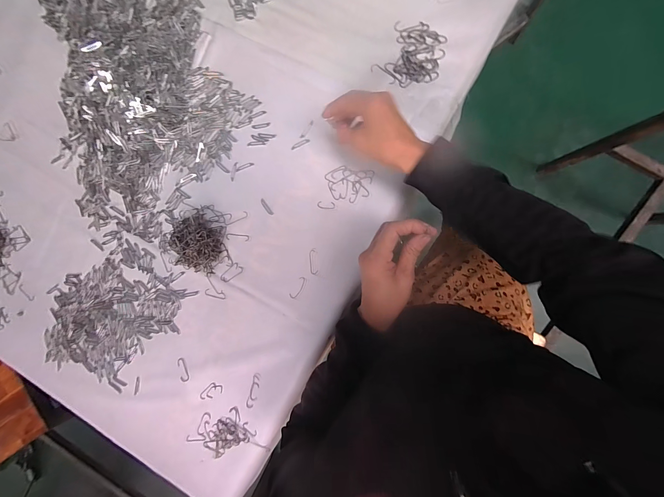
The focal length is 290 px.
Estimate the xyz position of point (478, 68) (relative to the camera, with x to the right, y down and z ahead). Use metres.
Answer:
(0.223, -0.276, 0.438)

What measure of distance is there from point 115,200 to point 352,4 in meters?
0.535

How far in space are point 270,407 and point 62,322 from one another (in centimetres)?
43.2

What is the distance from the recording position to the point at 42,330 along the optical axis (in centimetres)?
55.6

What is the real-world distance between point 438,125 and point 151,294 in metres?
0.574

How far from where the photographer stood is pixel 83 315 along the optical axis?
54.2 cm

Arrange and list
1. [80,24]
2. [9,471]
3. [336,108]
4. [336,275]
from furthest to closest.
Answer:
[9,471]
[80,24]
[336,275]
[336,108]

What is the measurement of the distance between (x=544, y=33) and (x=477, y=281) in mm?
1168

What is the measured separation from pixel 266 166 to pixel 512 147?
113.6 cm

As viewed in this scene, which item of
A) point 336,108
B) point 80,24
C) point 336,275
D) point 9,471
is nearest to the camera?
point 336,108

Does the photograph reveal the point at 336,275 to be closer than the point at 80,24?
Yes

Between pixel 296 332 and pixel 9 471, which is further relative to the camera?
pixel 9 471

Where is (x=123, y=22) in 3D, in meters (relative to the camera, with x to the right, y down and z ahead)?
(-0.375, -0.407, 0.515)

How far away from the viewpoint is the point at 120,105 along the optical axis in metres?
0.496

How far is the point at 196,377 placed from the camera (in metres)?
0.513

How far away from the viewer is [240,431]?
1.653 ft

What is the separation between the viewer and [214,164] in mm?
503

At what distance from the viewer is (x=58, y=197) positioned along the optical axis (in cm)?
54.8

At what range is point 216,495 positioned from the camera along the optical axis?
1.717 ft

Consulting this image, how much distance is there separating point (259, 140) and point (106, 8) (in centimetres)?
38.6

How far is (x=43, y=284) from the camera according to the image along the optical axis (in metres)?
0.563

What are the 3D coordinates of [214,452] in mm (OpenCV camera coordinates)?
(-208, 365, 511)

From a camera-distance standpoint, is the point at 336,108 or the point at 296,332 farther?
the point at 296,332
